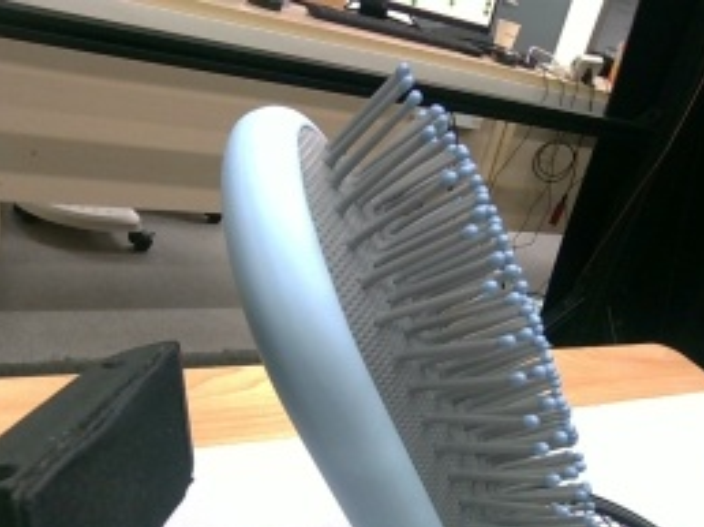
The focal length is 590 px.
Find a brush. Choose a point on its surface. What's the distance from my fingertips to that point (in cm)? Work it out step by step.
Where the fingertips would meet: pixel (452, 367), depth ~ 11.4 cm
Brush: pixel (391, 309), depth ~ 8.5 cm
Forward = object depth - fingertip depth = 8.5 - 11.4 = -2.9 cm
Right of the fingertips ~ -1.1 cm
Down from the fingertips ~ -1.0 cm
Distance = sqrt(forward**2 + right**2 + down**2) = sqrt((-2.9)**2 + (-1.1)**2 + (-1.0)**2) = 3.3 cm
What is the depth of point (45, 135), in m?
1.105
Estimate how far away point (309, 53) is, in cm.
115.6
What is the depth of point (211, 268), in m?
1.744
